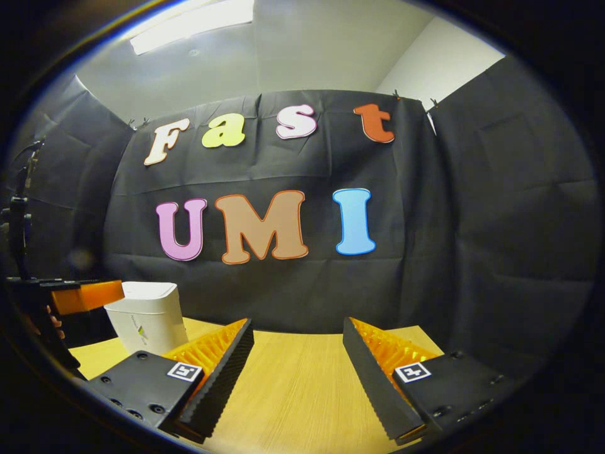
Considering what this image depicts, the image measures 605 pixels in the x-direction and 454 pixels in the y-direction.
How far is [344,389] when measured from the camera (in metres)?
0.330

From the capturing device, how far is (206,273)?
0.769m

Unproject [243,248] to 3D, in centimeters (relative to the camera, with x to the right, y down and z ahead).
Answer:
(-22.6, 8.8, 77.2)

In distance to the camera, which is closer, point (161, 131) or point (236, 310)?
point (236, 310)

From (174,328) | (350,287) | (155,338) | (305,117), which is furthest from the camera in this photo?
(305,117)

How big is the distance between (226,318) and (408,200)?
0.930 m

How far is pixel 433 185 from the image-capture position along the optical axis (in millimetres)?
747

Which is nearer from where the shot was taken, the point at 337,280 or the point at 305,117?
the point at 337,280

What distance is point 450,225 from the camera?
71.3cm

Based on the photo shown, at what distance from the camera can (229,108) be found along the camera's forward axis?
92.5cm

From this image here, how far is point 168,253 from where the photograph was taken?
30.98 inches

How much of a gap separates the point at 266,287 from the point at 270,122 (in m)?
0.850

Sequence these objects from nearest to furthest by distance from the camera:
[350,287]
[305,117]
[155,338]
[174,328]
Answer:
[155,338], [174,328], [350,287], [305,117]

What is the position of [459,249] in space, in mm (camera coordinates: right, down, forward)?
(658, 84, 685)

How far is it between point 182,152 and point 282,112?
551 millimetres

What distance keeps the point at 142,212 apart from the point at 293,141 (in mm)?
829

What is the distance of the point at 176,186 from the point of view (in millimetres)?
837

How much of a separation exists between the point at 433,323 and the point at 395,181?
2.315 feet

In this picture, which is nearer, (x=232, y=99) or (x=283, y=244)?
(x=283, y=244)

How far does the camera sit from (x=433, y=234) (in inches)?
28.32

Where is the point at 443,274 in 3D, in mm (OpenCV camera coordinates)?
(588, 203, 691)

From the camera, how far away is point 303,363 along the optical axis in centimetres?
46.4

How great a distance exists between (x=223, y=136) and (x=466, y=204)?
115.2cm
